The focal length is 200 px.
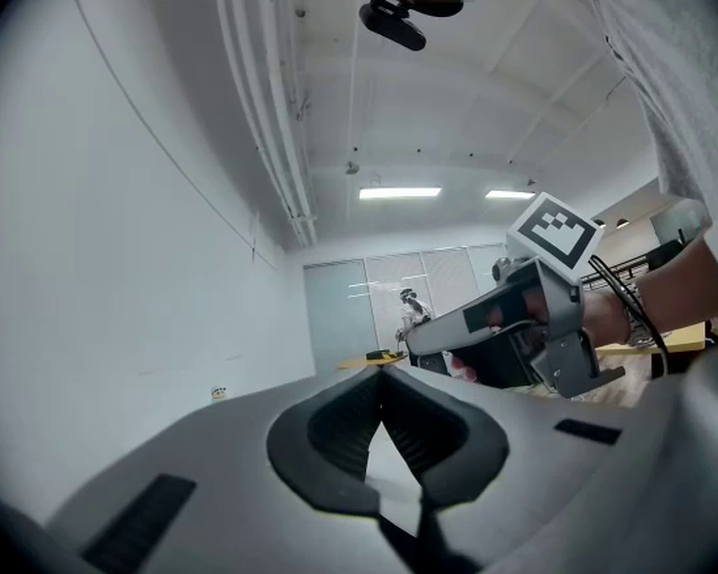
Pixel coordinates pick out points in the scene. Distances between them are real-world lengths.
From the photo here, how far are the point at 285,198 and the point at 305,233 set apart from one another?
102.5cm

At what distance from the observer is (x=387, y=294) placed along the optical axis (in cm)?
343.6

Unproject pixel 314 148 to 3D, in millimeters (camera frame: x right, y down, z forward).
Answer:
(-716, -2078, 2568)

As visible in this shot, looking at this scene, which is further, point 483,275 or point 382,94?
point 483,275

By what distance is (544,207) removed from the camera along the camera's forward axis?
120 millimetres

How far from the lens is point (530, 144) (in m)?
2.416

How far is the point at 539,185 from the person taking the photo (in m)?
3.238

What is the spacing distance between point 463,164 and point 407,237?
1.777 metres

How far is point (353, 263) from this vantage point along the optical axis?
3507 millimetres

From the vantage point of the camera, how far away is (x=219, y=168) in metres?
1.318

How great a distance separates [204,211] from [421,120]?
2.954 metres

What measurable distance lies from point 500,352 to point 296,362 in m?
3.102

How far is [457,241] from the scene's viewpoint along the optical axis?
377.3cm

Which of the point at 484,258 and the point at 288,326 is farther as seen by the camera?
the point at 484,258

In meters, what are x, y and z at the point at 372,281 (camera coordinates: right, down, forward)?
(0.228, -0.091, 3.466)

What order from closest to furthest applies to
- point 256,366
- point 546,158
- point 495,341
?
point 495,341 < point 256,366 < point 546,158

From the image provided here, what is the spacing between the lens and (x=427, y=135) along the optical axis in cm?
247.1

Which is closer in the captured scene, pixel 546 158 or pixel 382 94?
pixel 382 94

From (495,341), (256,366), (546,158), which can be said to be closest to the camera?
(495,341)

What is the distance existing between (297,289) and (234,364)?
201.2 centimetres

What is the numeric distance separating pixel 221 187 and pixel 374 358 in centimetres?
253.2

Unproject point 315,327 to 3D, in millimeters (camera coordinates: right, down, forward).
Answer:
(-712, 670, 3229)

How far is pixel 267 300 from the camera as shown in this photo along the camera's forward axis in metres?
2.240
